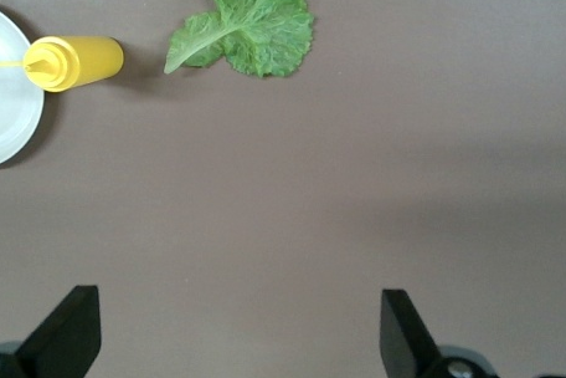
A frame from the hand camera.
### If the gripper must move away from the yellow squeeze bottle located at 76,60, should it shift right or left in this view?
right

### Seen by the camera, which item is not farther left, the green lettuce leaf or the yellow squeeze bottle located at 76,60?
the green lettuce leaf

